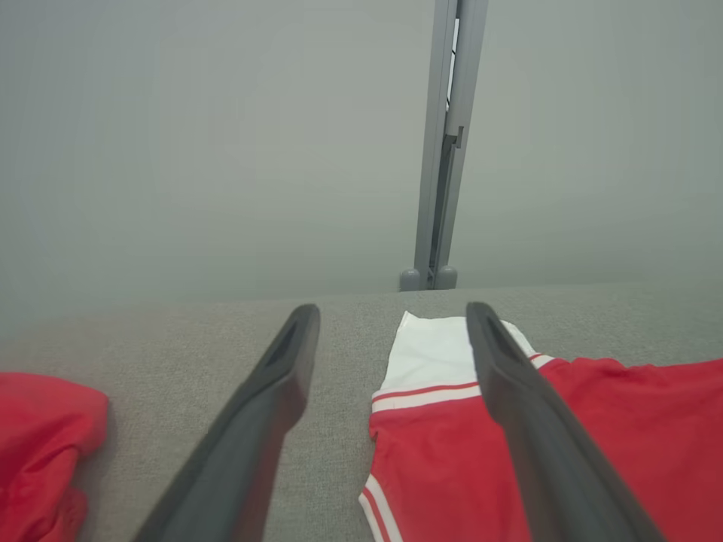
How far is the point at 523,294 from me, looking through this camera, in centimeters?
The point at 523,294 appears at a camera distance of 43.2 cm.

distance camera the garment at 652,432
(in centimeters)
The depth of the garment at 652,432 is 23.8 cm.

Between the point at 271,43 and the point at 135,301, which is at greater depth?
Comparing the point at 271,43 with the point at 135,301, the object at greater depth is the point at 135,301.

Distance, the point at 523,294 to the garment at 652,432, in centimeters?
In the real scene, the point at 523,294 and the garment at 652,432 are separated by 21.4 cm, point to point.

